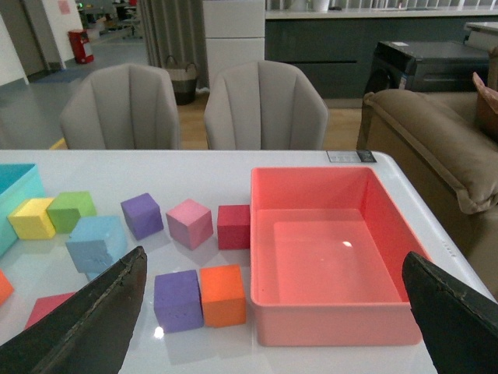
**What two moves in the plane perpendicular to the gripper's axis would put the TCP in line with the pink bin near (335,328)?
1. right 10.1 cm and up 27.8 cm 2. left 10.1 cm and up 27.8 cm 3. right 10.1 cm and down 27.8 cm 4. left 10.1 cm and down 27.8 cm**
3

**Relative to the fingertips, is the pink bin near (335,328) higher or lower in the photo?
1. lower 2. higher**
1

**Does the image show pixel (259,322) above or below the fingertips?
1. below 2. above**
1

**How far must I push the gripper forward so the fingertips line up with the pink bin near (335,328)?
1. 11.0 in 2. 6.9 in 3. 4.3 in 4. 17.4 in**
2

